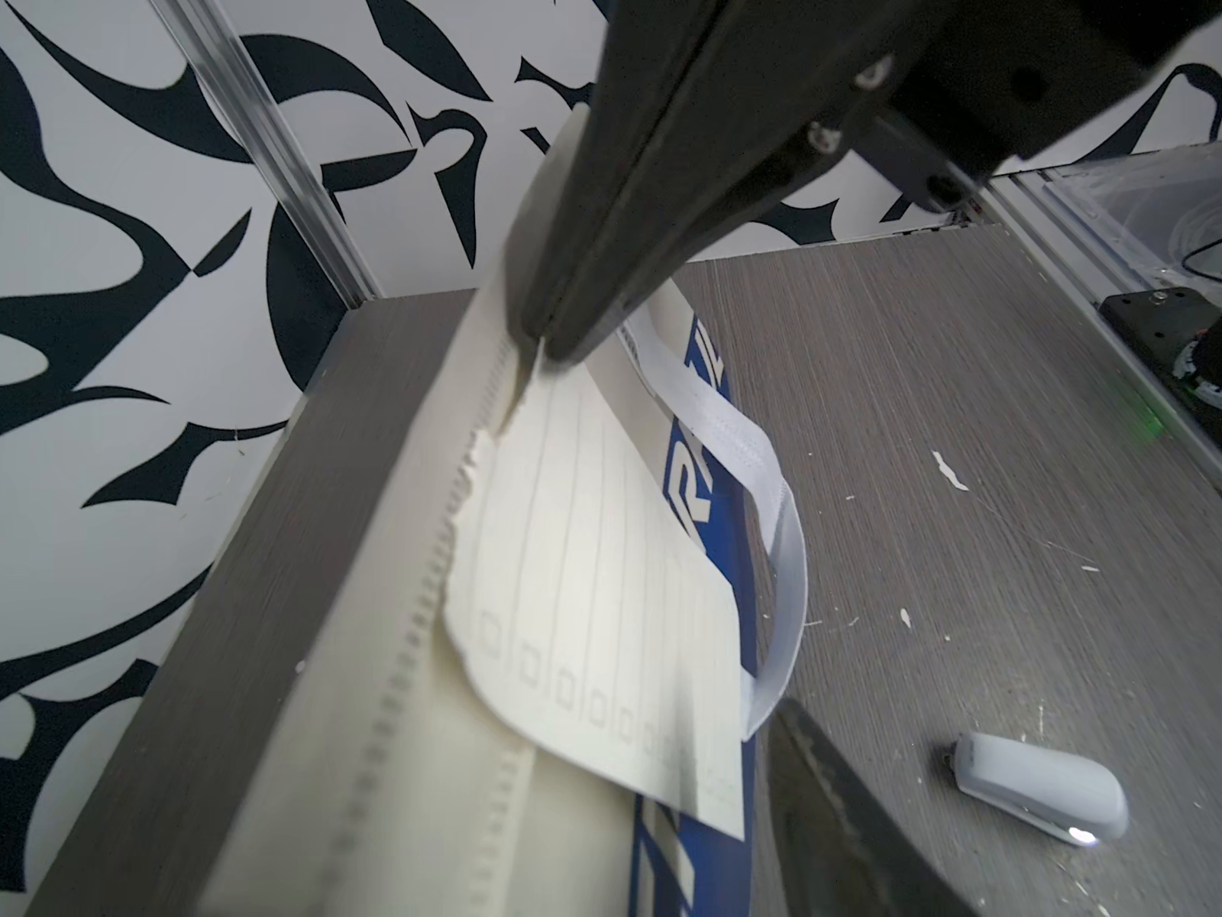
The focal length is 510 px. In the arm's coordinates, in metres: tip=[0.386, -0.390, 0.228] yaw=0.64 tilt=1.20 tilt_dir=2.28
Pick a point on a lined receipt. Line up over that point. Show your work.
Lined receipt: at (593, 609)
Spot straight below the gripper: (630, 730)
Error right in the picture ≈ -0.004 m
Error up in the picture ≈ 0.014 m
Picture right, in the arm's axes = (cos(yaw), sin(yaw)) = (cos(0.64), sin(0.64)) = (0.802, 0.597)
Picture up, in the arm's axes = (-sin(yaw), cos(yaw)) = (-0.597, 0.802)
Move = error right * picture right + error up * picture up = -0.004 * (0.802, 0.597) + 0.014 * (-0.597, 0.802) = (-0.012, 0.009) m
Goal = tip + move = (0.386, -0.390) + (-0.012, 0.009) = (0.374, -0.381) m
Distance to move = sqrt((-0.012)^2 + 0.009^2) = 0.015 m
Lined up before the move (within 0.02 m)? 0.015 < 0.02, so yes
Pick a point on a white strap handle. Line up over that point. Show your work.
White strap handle: at (730, 434)
Spot straight below the gripper: (630, 730)
Error right in the picture ≈ 0.029 m
Error up in the picture ≈ 0.087 m
Picture right, in the arm's axes = (cos(yaw), sin(yaw)) = (cos(0.64), sin(0.64)) = (0.802, 0.597)
Picture up, in the arm's axes = (-sin(yaw), cos(yaw)) = (-0.597, 0.802)
Move = error right * picture right + error up * picture up = 0.029 * (0.802, 0.597) + 0.087 * (-0.597, 0.802) = (-0.029, 0.087) m
Goal = tip + move = (0.386, -0.390) + (-0.029, 0.087) = (0.357, -0.303) m
Distance to move = sqrt((-0.029)^2 + 0.087^2) = 0.092 m
Lined up before the move (within 0.02 m)? 0.092 >= 0.02, so no
